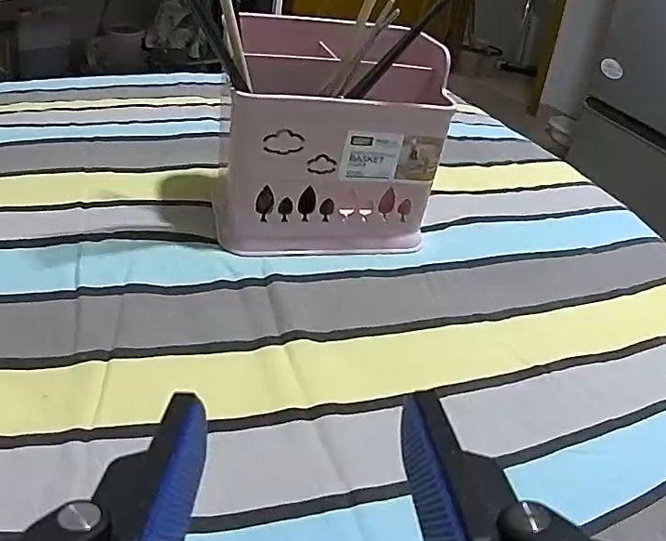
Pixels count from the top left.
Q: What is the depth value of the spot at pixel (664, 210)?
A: That's 46.7in.
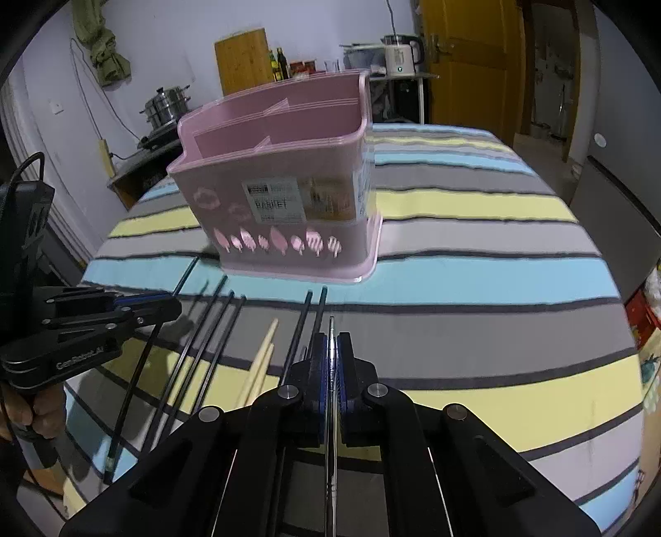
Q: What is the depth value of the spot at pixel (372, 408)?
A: That's 2.8in.
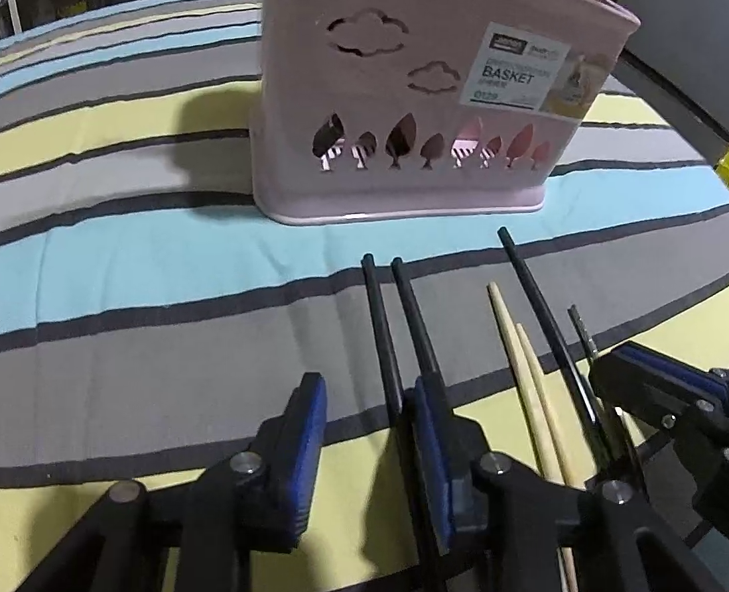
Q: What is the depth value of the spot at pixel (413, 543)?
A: That's 4.1in.
